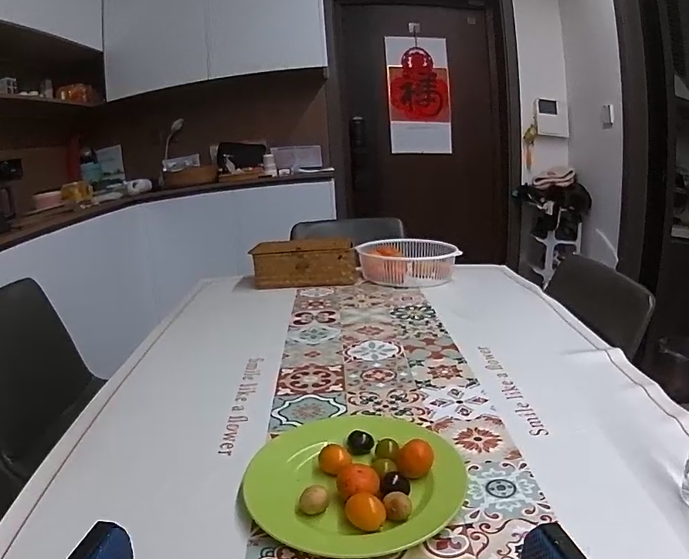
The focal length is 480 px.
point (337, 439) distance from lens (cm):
50.8
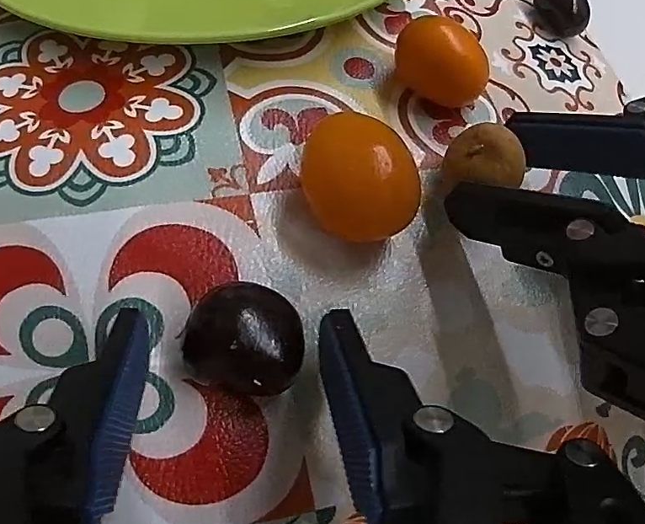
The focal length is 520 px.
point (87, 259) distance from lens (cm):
13.4
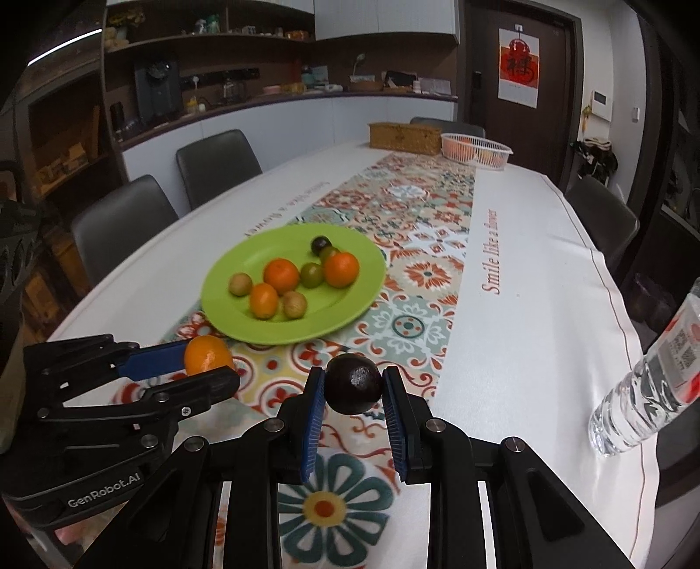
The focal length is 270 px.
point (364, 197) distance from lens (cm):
51.3
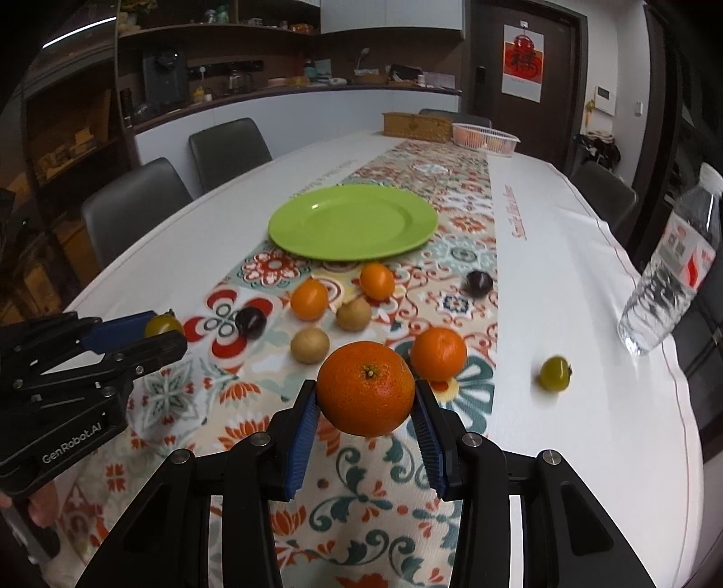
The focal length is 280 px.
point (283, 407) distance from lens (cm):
18.2
